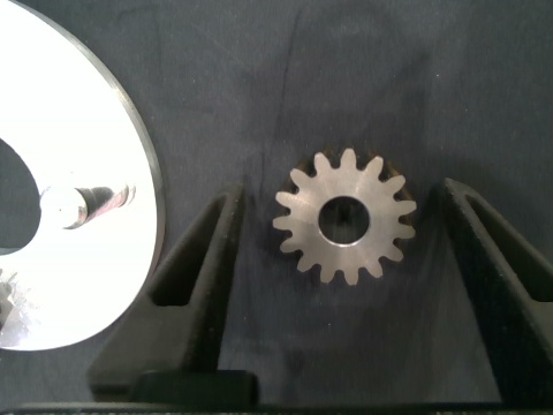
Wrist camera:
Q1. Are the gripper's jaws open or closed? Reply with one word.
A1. Open

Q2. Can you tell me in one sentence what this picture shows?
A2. A small metal gear lies on a dark surface between two black gripper fingers, with part of a shiny round metal piece visible on the left.

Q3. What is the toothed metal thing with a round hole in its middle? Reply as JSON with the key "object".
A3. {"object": "gear"}

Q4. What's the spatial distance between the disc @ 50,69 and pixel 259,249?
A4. approximately 9.1cm

